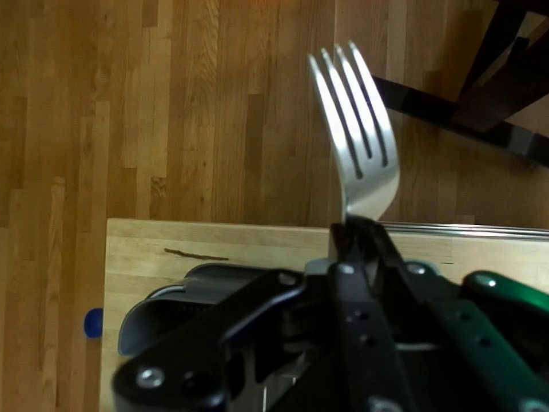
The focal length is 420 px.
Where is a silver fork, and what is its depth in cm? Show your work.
Location: (374, 187)
Edge pixels: (330, 137), (390, 124)
Apparent span = √((390 - 330)² + (137 - 124)²) = 61 px
Physical span ≈ 2.2 cm
Depth = focal length · physical span / apparent span = 420 · 2.2 / 61 = 15.1 cm
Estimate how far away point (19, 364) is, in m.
1.574
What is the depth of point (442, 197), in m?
1.306
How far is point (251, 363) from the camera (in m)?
0.107
